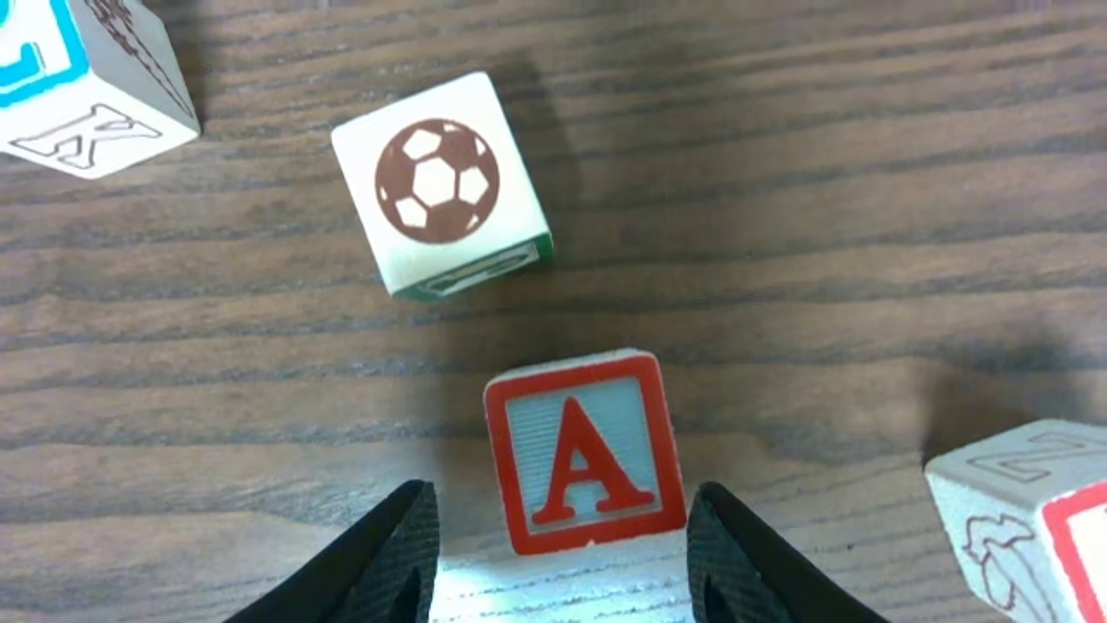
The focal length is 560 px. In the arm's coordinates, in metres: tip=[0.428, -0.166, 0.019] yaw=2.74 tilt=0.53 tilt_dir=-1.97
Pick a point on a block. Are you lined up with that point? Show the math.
Block: at (583, 454)
Spot straight below the gripper: (552, 511)
Gap right in the picture ≈ 0.006 m
Gap up in the picture ≈ 0.010 m
Picture right, in the arm's axes = (cos(yaw), sin(yaw)) = (cos(2.74), sin(2.74)) = (-0.920, 0.391)
Picture up, in the arm's axes = (-sin(yaw), cos(yaw)) = (-0.391, -0.920)
Move = gap right × picture right + gap up × picture up = 0.006 × (-0.920, 0.391) + 0.010 × (-0.391, -0.920) = (-0.009, -0.007) m
New position = tip + move = (0.428, -0.166) + (-0.009, -0.007) = (0.419, -0.173) m
Length of the move = √((-0.009)² + (-0.007)²) = 0.011 m
Lined up (within 0.02 m)? 0.011 < 0.02, so yes
